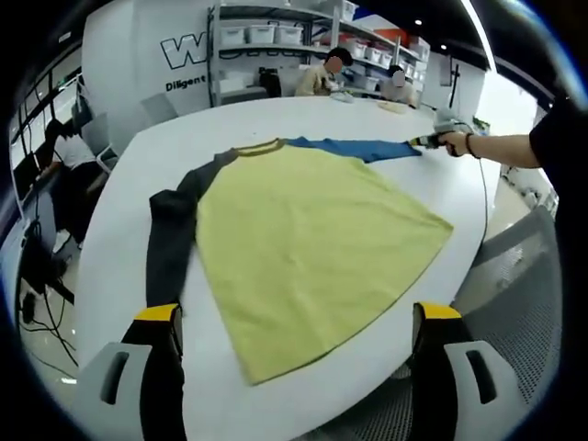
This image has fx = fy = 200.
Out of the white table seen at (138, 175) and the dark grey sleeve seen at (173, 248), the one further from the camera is the white table.
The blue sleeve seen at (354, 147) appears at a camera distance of 0.464 m.
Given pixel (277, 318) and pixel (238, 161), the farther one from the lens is pixel (238, 161).
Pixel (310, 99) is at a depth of 0.990 m.
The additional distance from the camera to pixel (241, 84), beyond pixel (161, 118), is 0.344 m.
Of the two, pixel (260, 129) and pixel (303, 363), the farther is pixel (260, 129).
